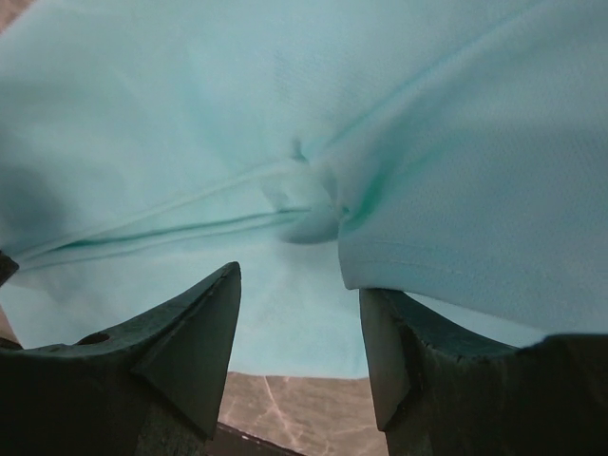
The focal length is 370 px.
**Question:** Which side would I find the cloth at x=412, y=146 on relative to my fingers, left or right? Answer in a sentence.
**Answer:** The lateral correction needed for the cloth is to the right.

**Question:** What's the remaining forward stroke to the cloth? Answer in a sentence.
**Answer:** Along the gripper's pointing direction, the cloth lies ahead of the fingertips by 22 mm.

